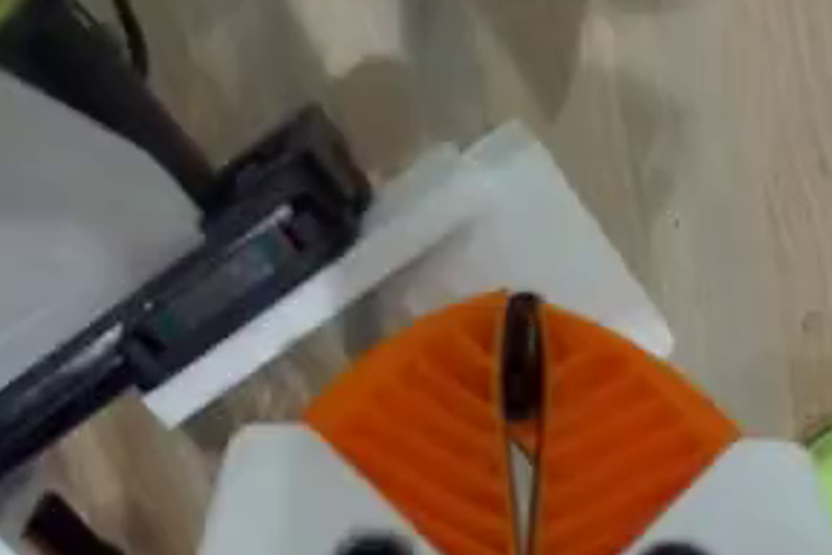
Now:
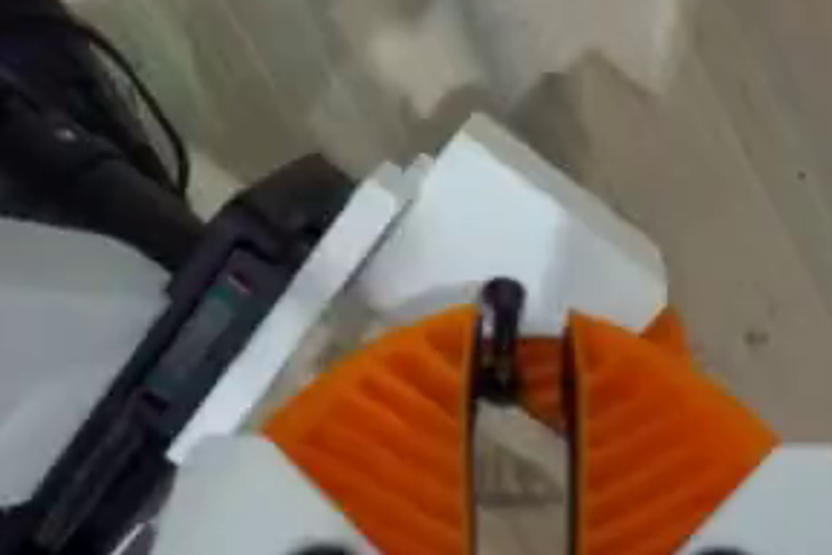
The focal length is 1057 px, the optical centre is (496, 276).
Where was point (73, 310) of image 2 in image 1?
[128, 220]
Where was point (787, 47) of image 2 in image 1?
[697, 104]
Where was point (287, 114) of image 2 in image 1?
[186, 28]
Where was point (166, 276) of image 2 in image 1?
[196, 210]
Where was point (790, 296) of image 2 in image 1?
hidden
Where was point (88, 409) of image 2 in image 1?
[76, 325]
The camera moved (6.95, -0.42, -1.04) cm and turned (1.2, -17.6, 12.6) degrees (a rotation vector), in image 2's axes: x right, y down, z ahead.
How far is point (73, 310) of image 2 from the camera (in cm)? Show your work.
Same point in image 1: (128, 220)
Lens distortion: small
Corrected for the turn = (128, 220) rotated by (-1.2, 17.6, -12.6) degrees = (463, 287)
Parallax in x = 463 - 73 = 390 px
Pixels from centre = 463 - 496 = -33 px
Depth = (focal length · move right - pixels from centre · move ahead) / parallax = (1057 · 6.95 - (-33) · (-1.04)) / 390 = (7346.15 - 34.32) / 390 = 7311.83 / 390 = 18.7 cm
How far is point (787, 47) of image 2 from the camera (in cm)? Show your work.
Same point in image 1: (697, 104)
Lens distortion: small
Corrected for the turn = (697, 104) rotated by (-1.2, 17.6, -12.6) degrees = (1015, 27)
Parallax in x = 1015 - 787 = 228 px
Pixels from centre = 1015 - 496 = 519 px
Depth = (focal length · move right - pixels from centre · move ahead) / parallax = (1057 · 6.95 - 519 · (-1.04)) / 228 = (7346.15 - (-539.76)) / 228 = 7885.91 / 228 = 34.6 cm
